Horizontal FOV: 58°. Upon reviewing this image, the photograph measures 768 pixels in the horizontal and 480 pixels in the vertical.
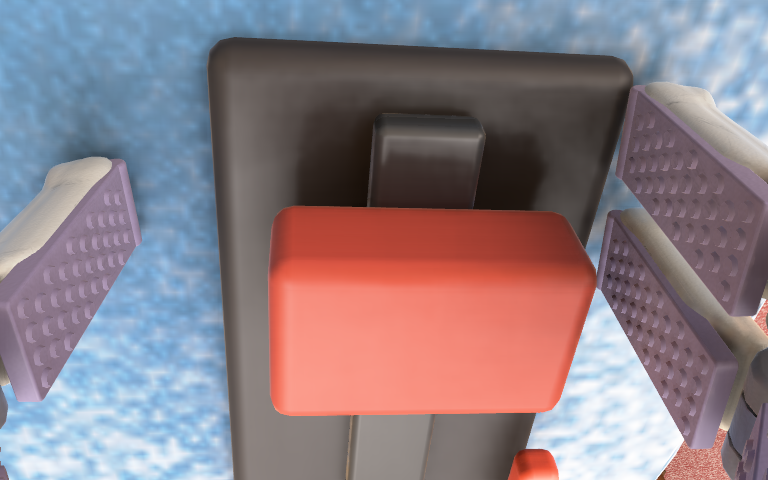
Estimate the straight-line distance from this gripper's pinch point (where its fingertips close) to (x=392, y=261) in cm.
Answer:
1.9

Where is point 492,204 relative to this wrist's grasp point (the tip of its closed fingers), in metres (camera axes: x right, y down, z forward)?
(0.024, -0.003, 0.011)

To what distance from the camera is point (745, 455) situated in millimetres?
92

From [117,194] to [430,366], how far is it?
0.07 meters

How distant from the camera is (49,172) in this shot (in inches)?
5.00

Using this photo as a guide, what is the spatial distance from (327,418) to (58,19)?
0.11m

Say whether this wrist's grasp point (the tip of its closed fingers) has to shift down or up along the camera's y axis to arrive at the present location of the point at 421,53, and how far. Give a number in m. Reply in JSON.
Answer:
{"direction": "up", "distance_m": 0.030}

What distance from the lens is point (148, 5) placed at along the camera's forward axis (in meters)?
0.12

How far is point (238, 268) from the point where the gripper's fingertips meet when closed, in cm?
3.3

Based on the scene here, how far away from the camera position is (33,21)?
0.12m

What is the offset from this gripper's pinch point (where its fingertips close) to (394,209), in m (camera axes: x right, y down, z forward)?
(0.004, -0.002, -0.004)

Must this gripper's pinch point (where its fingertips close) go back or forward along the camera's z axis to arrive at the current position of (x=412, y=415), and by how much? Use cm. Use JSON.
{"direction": "forward", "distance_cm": 3.3}

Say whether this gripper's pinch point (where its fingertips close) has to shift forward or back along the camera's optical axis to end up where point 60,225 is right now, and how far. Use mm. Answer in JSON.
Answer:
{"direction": "back", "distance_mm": 20}

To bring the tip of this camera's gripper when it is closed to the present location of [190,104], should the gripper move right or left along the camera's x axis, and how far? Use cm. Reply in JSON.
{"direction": "left", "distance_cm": 3.4}

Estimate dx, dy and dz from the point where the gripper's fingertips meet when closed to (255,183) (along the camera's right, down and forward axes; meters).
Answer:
(-0.023, -0.007, 0.003)

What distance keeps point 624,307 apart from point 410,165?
5.0 centimetres

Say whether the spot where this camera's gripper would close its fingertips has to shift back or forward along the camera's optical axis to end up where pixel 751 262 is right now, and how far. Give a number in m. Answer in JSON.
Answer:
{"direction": "back", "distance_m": 0.039}

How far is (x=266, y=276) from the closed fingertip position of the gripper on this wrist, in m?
0.03

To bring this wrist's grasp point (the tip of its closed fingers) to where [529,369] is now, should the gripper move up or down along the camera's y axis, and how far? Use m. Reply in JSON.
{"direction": "down", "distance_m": 0.027}

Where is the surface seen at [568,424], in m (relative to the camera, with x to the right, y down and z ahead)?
(0.051, 0.051, 0.192)
